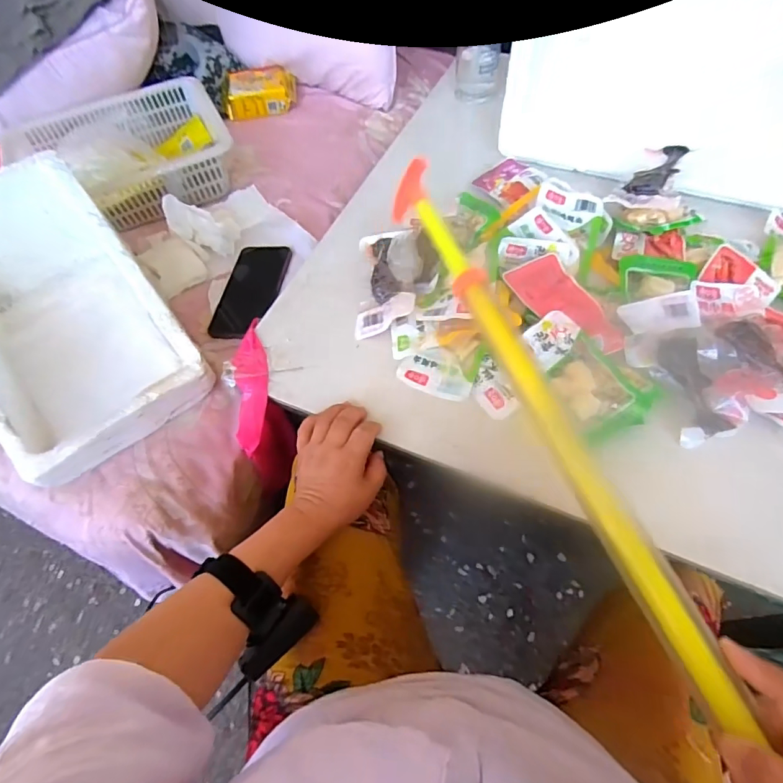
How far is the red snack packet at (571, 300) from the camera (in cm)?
49.7
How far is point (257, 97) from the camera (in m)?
0.842
